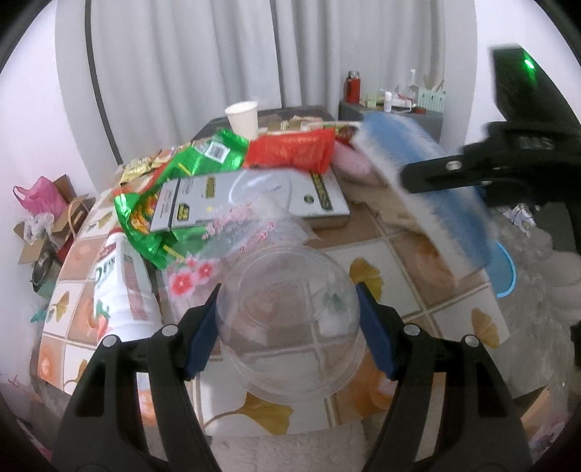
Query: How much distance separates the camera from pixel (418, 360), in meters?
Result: 0.05
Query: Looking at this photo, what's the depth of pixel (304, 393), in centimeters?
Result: 10
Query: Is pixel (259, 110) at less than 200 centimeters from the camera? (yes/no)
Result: yes
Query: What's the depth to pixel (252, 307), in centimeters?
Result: 9
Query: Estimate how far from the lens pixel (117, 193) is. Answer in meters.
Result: 0.38
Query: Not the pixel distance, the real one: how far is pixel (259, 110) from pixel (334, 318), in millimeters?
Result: 1048
